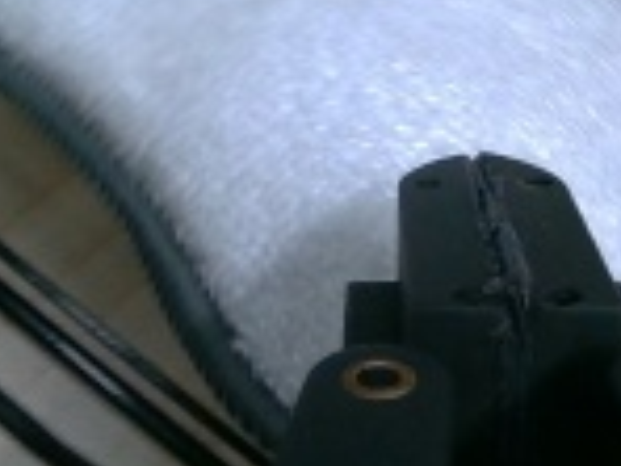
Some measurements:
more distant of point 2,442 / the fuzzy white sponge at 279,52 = Point 2,442
